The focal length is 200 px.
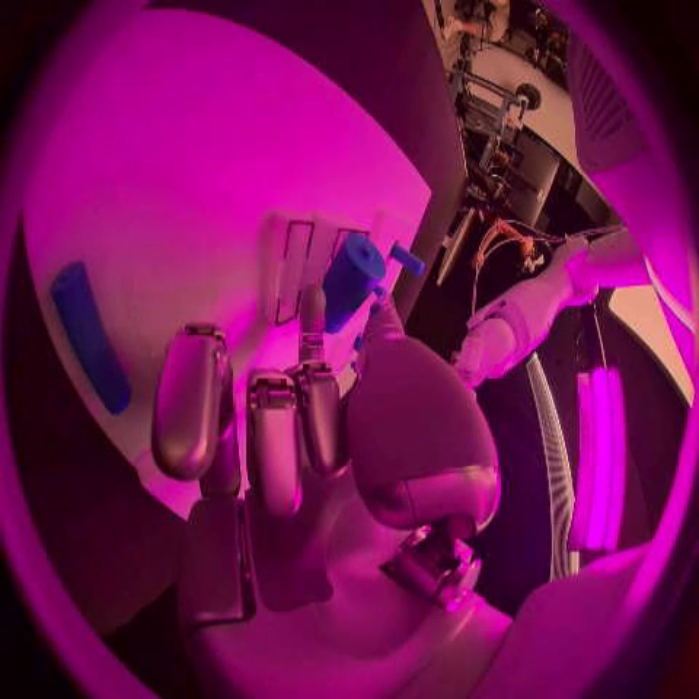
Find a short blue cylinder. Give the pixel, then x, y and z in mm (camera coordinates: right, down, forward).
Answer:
(350, 278), at (3, -35, 117)

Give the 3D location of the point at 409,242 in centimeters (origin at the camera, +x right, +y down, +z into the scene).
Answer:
(10.4, -13.6, 28.4)

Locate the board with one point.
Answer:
[175, 162]

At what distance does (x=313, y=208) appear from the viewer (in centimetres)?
11.0

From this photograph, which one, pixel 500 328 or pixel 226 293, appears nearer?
pixel 226 293

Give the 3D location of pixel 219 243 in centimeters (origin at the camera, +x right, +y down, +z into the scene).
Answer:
(-5.8, -3.9, 7.5)

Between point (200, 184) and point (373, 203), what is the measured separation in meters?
0.14

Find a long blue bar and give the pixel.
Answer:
(88,335)

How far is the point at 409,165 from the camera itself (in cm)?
16.9

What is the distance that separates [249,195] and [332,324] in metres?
0.09

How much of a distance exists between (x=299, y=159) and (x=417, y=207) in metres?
0.22

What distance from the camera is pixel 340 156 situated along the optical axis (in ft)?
0.33

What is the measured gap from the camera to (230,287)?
9.2cm

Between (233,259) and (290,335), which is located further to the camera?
(290,335)

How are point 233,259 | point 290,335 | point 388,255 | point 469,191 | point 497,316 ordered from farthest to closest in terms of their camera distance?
point 469,191
point 497,316
point 388,255
point 290,335
point 233,259

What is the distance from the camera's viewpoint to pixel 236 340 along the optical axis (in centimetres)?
11.2

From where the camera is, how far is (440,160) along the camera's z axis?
228 millimetres

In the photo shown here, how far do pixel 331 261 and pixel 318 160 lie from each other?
5.2 centimetres

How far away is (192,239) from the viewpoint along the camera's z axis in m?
0.06

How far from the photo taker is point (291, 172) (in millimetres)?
85
